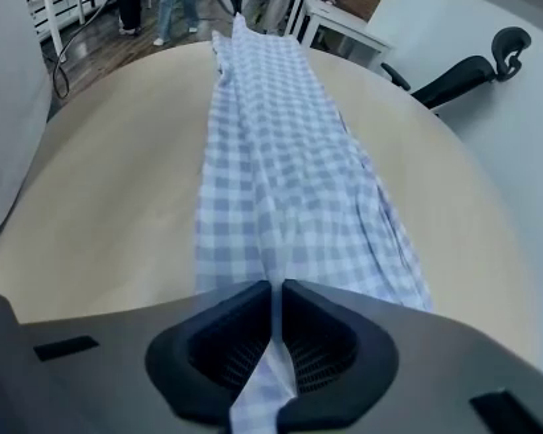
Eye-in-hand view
The fabric @ (x=285, y=179): more than 17 in from the lens or not? No
